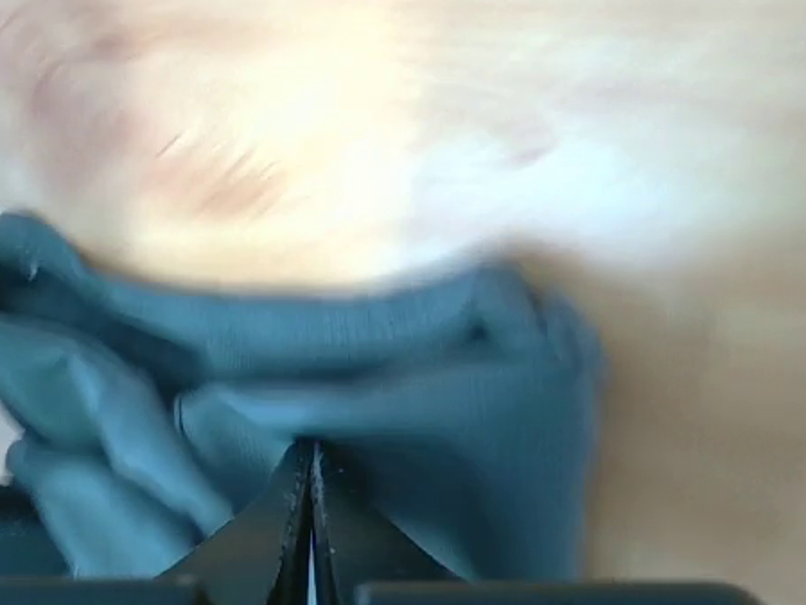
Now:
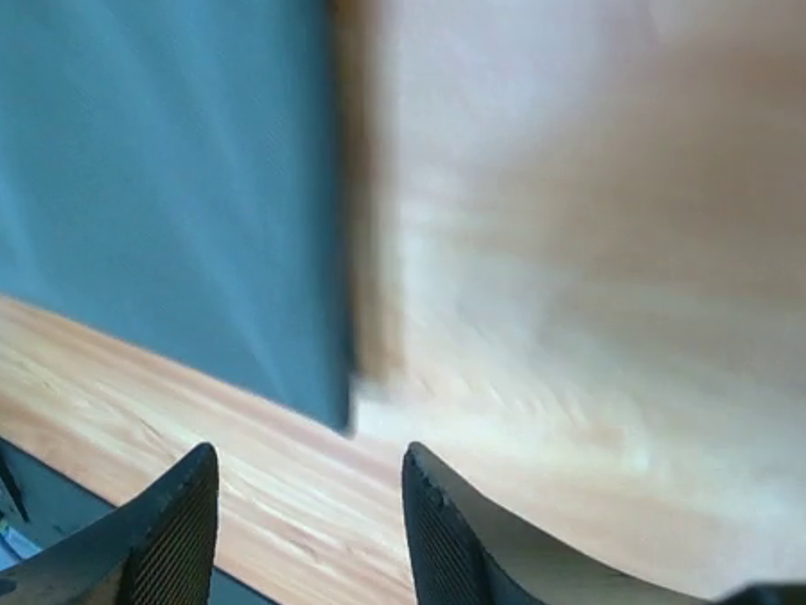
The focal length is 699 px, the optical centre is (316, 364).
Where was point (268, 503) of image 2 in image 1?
out of view
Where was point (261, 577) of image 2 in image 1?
out of view
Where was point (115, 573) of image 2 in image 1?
on the gripper
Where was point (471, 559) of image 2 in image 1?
on the gripper
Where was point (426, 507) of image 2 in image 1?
on the gripper
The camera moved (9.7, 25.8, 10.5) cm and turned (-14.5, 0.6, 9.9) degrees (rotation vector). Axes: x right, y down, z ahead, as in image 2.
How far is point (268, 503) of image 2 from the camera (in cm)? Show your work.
Same point in image 1: out of view, so can't triangulate
Depth ≈ 27.8 cm
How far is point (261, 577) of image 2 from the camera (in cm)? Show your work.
Same point in image 1: out of view, so can't triangulate
Depth ≈ 32.4 cm
